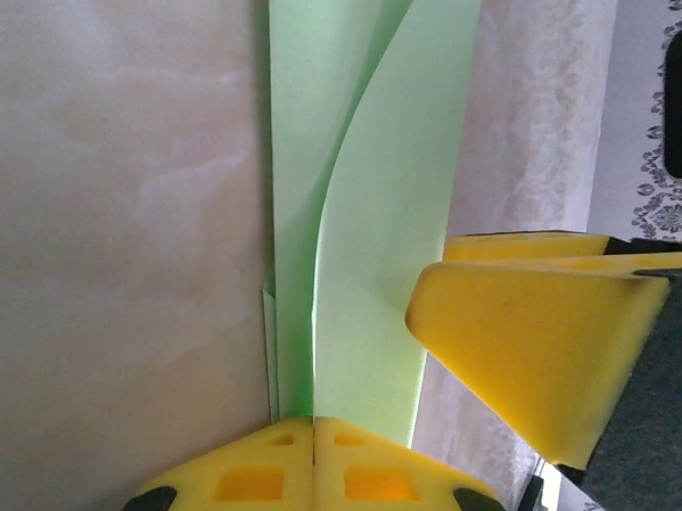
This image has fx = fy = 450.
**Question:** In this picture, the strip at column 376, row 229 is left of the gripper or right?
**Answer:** right

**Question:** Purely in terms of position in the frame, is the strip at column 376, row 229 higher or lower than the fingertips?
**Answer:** higher

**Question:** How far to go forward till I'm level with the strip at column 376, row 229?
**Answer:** about 2.1 centimetres

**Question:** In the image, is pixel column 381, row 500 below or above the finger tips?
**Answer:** below

